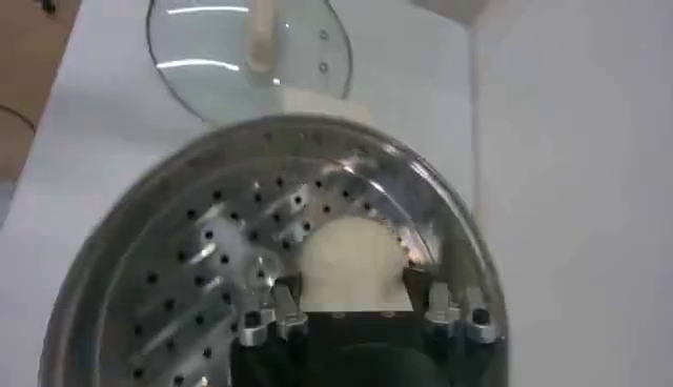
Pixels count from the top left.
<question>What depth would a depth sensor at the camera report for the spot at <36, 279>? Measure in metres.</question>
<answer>~0.350m</answer>
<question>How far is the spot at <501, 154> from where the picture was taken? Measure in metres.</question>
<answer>~0.541m</answer>
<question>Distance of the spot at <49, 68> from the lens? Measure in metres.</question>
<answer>~1.033m</answer>
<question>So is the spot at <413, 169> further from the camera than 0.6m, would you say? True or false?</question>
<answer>false</answer>
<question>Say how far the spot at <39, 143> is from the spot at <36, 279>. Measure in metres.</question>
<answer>~0.151m</answer>
